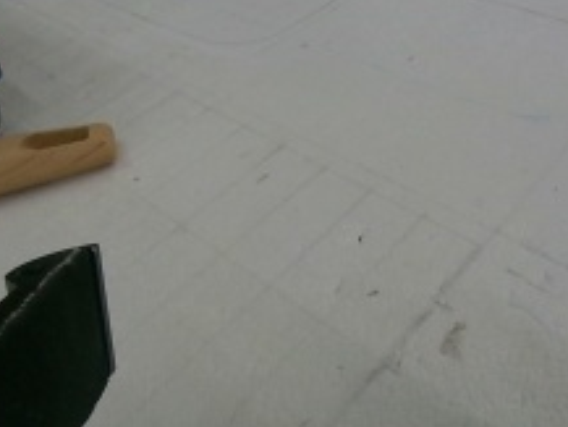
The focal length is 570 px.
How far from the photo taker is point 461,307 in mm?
147

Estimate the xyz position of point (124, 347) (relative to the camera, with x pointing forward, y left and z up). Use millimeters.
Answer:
(149, 42, -35)

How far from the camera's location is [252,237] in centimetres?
17.3

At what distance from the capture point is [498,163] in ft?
0.602

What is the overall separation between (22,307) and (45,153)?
0.436ft

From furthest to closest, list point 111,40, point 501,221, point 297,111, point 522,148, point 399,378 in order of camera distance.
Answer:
point 111,40, point 297,111, point 522,148, point 501,221, point 399,378

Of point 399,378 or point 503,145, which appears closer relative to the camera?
point 399,378

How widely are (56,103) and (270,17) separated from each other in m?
0.103

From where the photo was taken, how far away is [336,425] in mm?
128

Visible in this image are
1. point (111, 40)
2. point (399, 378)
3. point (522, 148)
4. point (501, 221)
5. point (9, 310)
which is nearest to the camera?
point (9, 310)

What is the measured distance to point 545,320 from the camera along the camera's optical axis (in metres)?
0.141

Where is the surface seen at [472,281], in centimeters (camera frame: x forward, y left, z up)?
(15.2, -5.1, -1.9)

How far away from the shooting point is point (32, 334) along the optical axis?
2.83 inches

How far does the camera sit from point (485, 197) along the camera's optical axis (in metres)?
0.174

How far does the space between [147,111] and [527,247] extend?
147mm

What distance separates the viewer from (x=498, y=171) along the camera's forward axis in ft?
0.593

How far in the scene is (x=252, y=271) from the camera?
6.43 inches

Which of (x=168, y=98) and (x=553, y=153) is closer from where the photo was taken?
(x=553, y=153)

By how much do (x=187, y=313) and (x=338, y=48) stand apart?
14.0 cm

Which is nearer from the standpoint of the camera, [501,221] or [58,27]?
[501,221]

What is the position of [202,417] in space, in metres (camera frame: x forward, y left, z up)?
(0.133, 0.019, -0.049)

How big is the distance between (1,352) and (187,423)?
0.247 ft

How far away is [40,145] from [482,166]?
14.6 cm
